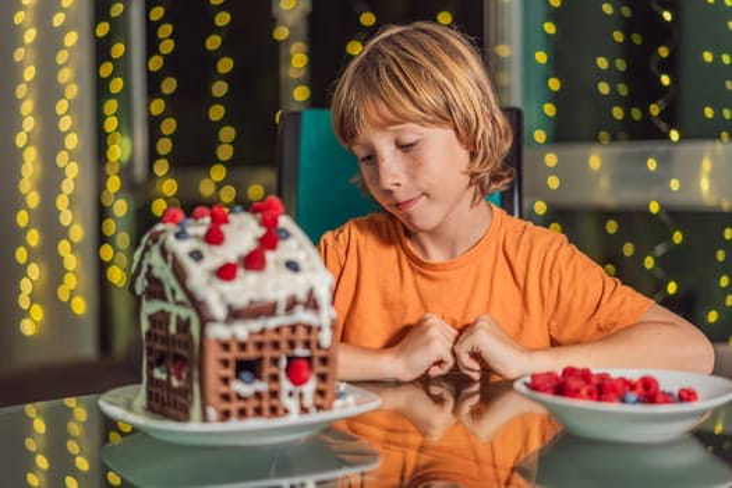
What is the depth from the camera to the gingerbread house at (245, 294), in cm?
118.3
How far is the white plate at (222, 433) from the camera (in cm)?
117.0
